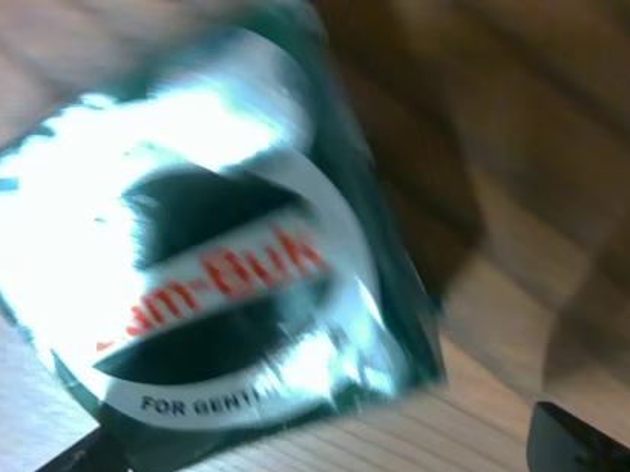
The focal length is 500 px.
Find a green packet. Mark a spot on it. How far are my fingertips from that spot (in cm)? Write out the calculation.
Where the fingertips would meet: pixel (311, 456), depth ≈ 9.5 cm
Green packet: pixel (172, 235), depth ≈ 7.4 cm
Ahead = object depth − fingertip depth = 7.4 − 9.5 = -2.1 cm
Right of the fingertips ≈ -2.1 cm
Down from the fingertips ≈ -4.1 cm
Straight-line distance = √(ahead² + right² + down²) = √((-2.1)² + (-2.1)² + (-4.1)²) = 5.1 cm
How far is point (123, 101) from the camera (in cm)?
7.1
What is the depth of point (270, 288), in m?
0.075
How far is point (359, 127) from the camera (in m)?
0.085
